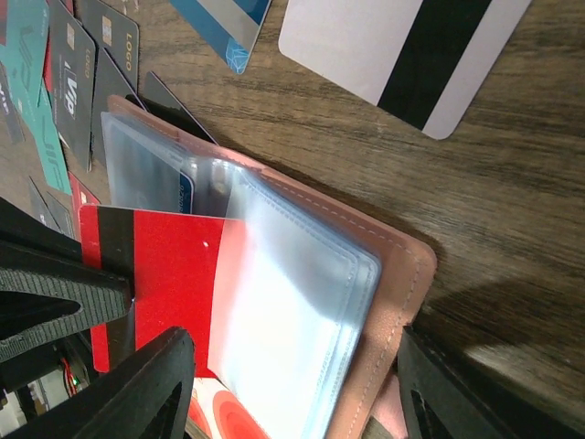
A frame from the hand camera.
Input: What vertical correction in the tool frame aligns the tool tip with the card holder at x=405, y=261?
Output: Aligning the fingers with the card holder at x=405, y=261, as seen in the wrist camera, takes a vertical move of 2.6 cm up.
Input: Distance the end effector must still advance to draw even with the blue card at x=228, y=23?
Output: In the gripper's forward direction, the gap from the tips to the blue card at x=228, y=23 measures 5.1 cm.
Input: The red card at x=171, y=249, left of the hand or right of it?
Output: In the photo, the red card at x=171, y=249 is found to the left of the gripper.
Input: How should the jaws travel relative to themselves to get to the black card at x=71, y=45?
Output: The gripper-frame move from the fingertips to the black card at x=71, y=45 is 12.0 cm left, 7.6 cm up and 13.7 cm forward.
Input: What left/right and up/down correction puts the blue card at x=228, y=23 dead ahead of the jaws?
Output: The horizontal and vertical correction to target the blue card at x=228, y=23 is 2.1 cm left and 8.0 cm up.
Input: Give the along-axis distance from the fingertip plane to the red card at x=171, y=249.
Output: For the fingertips to be even with the red card at x=171, y=249, the arm must advance 3.6 cm.
Input: The card holder at x=405, y=261, relative to the gripper: left side or right side?
Output: The card holder at x=405, y=261 is positioned to the gripper's right.
